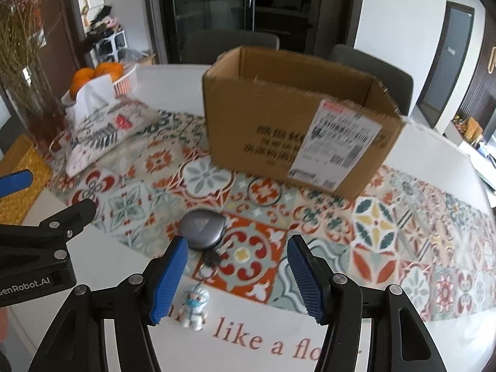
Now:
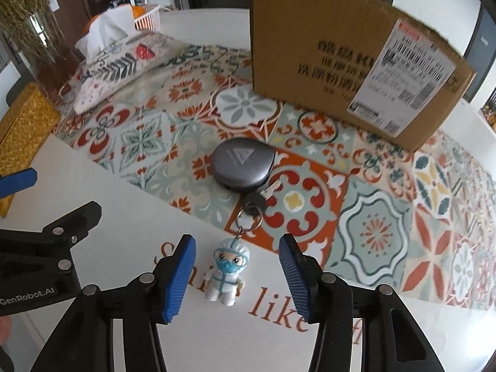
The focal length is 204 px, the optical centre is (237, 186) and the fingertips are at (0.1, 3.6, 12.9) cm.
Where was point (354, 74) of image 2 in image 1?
[289, 149]
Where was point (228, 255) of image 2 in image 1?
[193, 295]
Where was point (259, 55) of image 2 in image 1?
[213, 137]
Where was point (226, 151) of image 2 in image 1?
[189, 221]
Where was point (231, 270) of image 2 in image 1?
[195, 305]
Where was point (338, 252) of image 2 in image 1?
[279, 290]
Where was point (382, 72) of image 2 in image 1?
[312, 144]
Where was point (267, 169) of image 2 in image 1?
[220, 233]
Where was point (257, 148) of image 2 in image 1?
[212, 218]
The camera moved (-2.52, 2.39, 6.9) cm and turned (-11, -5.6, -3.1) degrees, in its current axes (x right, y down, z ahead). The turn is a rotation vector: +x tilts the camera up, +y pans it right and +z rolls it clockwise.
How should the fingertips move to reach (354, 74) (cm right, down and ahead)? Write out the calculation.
In image 1: (289, 149)
Lens distortion: too large to triangulate
Depth: about 15.6 cm
Right of the camera: about 11.7 cm
Down from the camera: about -11.2 cm
Offset = (right, down, depth) - fingertips = (11.7, -11.2, 15.6) - (0.1, 3.6, 12.9) = (11.6, -14.8, 2.7) cm
Between the fingers? no
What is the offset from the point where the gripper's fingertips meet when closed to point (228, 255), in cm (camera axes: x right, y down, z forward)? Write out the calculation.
In image 1: (193, 295)
Lens distortion: too large to triangulate
Depth: about 14.8 cm
Right of the camera: about -0.6 cm
Down from the camera: about 5.2 cm
Offset = (right, down, depth) - fingertips = (-0.6, 5.2, 14.8) - (0.1, 3.6, 12.9) = (-0.7, 1.6, 1.9) cm
Between the fingers? no
